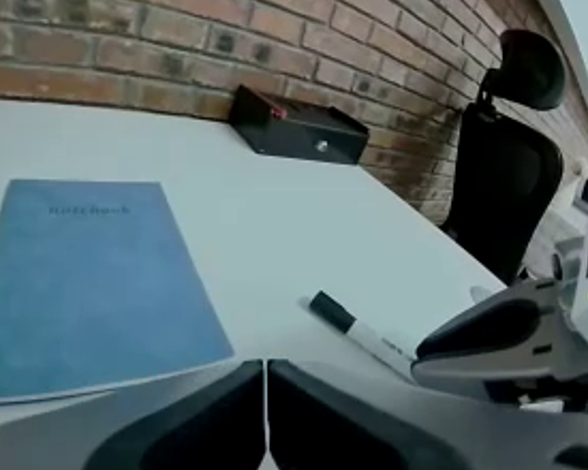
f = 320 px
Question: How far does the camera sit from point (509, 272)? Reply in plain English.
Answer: Its depth is about 31.8 inches.

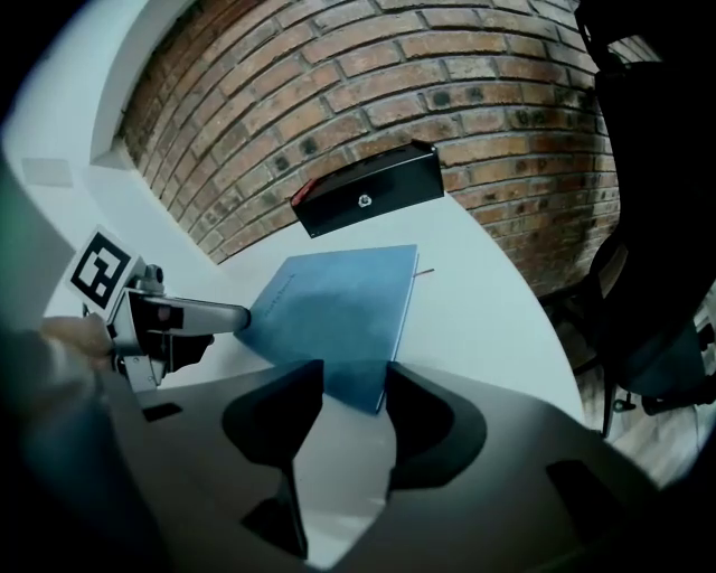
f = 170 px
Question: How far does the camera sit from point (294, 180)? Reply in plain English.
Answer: Its depth is about 14.0 inches.

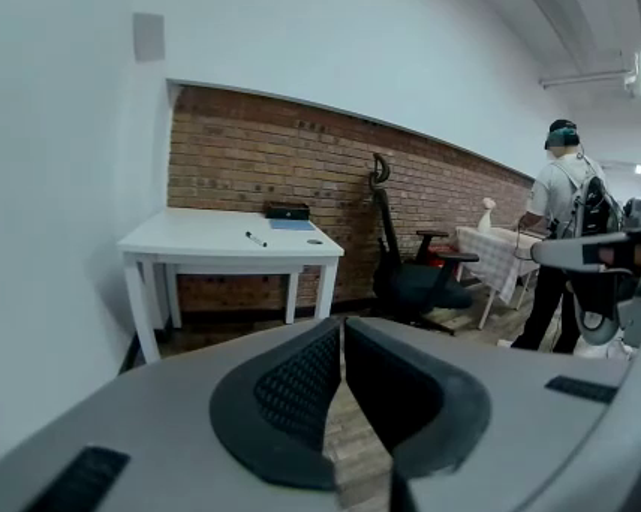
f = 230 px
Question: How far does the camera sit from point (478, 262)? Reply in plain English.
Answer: Its depth is about 61.8 inches.

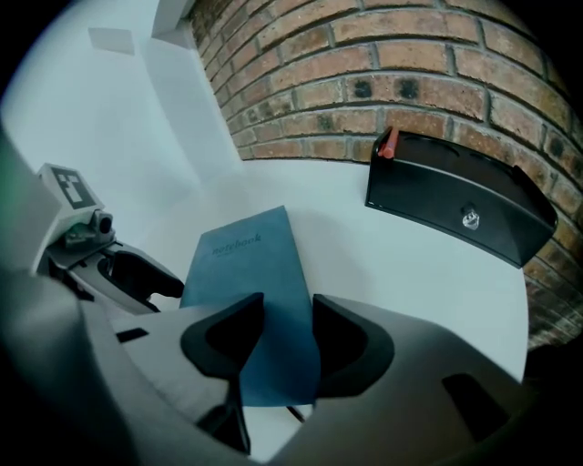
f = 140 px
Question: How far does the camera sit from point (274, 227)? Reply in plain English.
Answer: Its depth is about 6.1 inches.

